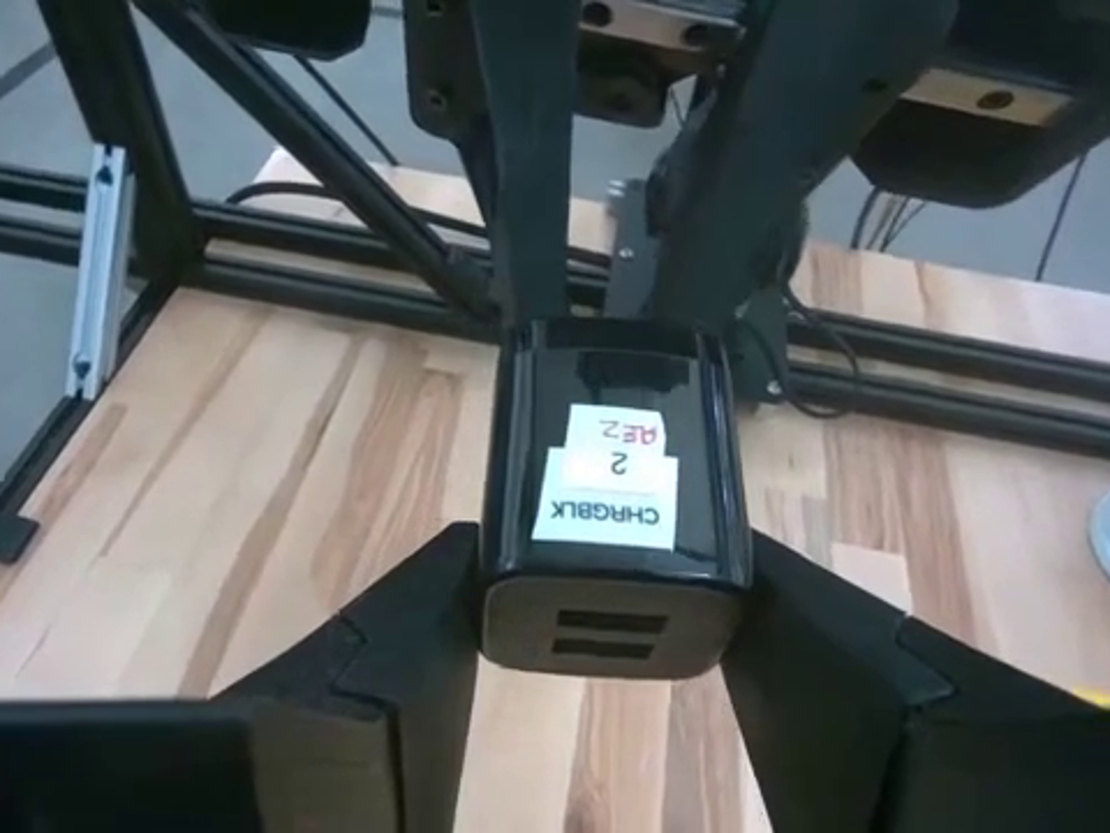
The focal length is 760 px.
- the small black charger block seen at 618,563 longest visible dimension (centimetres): 4.7
